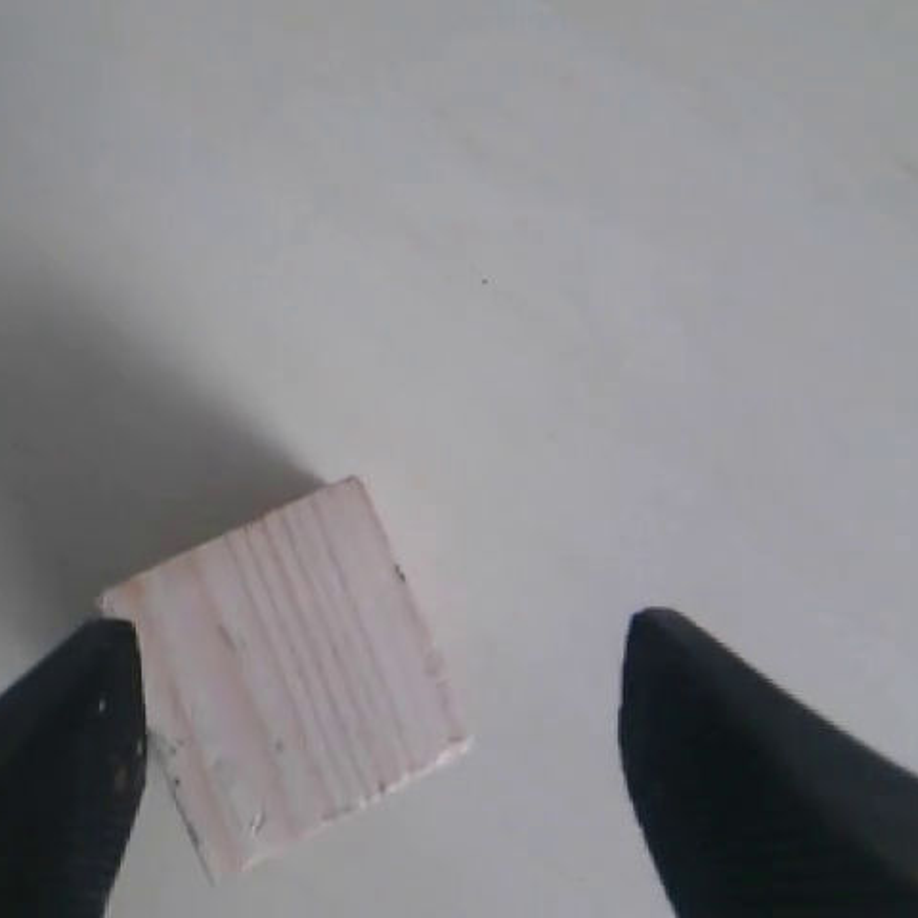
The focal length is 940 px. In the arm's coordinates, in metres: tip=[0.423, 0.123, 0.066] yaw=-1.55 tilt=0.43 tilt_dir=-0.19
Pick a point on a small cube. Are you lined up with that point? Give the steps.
Small cube: pixel (301, 699)
Going straight down, the gripper lands at: (354, 636)
Offset right in the picture ≈ -0.008 m
Offset up in the picture ≈ -0.010 m
Picture right, in the arm's axes = (cos(yaw), sin(yaw)) = (cos(-1.55), sin(-1.55)) = (0.021, -1.000)
Picture up, in the arm's axes = (-sin(yaw), cos(yaw)) = (1.000, 0.021)
Move = offset right · picture right + offset up · picture up = -0.008 · (0.021, -1.000) + (-0.010) · (1.000, 0.021) = (-0.010, 0.008) m
New position = tip + move = (0.423, 0.123) + (-0.010, 0.008) = (0.413, 0.131) m
Distance to move = √((-0.010)² + 0.008²) = 0.013 m
Lined up (within 0.02 m)? 0.013 < 0.02, so yes
